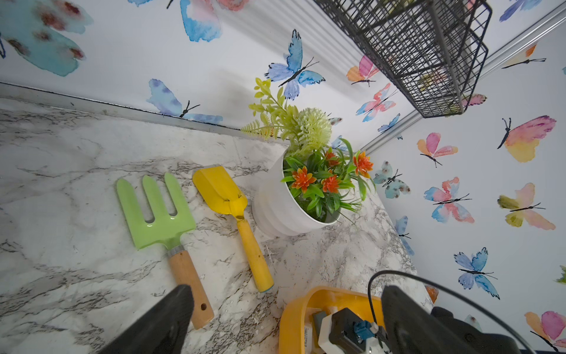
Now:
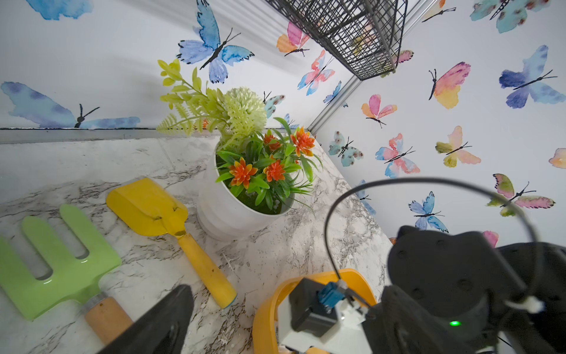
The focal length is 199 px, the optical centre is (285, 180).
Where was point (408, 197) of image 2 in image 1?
[455, 247]
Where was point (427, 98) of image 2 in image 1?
[496, 147]
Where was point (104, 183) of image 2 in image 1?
[193, 163]
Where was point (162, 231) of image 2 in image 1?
[227, 211]
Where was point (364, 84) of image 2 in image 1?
[424, 121]
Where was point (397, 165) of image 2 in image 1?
[448, 210]
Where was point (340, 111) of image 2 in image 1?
[393, 142]
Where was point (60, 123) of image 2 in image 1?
[172, 112]
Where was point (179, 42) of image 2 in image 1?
[270, 64]
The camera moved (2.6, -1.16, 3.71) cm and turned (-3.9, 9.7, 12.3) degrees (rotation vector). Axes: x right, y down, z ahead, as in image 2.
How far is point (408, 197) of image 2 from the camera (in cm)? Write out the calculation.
Same point in image 1: (455, 247)
Lens distortion: small
Without the rotation = (455, 247) rotated by (3.9, -9.7, -12.3) degrees = (409, 196)
Shift in x = 409 - 408 = 1 px, too small to triangulate
Depth ≈ 73.8 cm
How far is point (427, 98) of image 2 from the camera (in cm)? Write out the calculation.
Same point in image 1: (496, 147)
Lens distortion: small
Without the rotation = (496, 147) rotated by (3.9, -9.7, -12.3) degrees = (427, 103)
Shift in y = 103 - 98 = 5 px, too small to triangulate
Depth ≈ 65.9 cm
